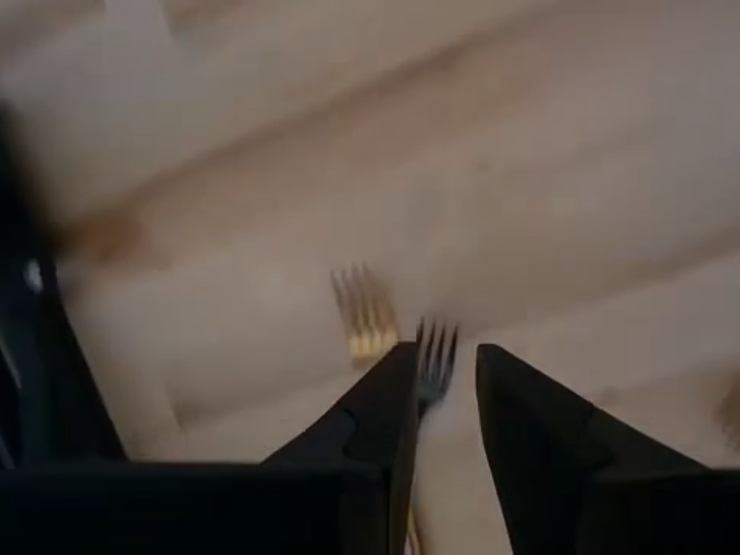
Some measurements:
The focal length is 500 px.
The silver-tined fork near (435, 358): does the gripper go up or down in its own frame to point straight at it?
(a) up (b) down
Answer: b
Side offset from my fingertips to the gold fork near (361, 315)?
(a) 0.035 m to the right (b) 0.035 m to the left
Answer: b
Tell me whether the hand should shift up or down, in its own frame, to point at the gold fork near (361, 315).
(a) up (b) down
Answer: b
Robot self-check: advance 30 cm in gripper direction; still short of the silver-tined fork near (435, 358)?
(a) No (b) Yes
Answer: a
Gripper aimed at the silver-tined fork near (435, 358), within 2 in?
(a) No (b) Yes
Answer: a
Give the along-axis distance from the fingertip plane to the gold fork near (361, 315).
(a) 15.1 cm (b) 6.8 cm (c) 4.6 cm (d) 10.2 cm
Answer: a
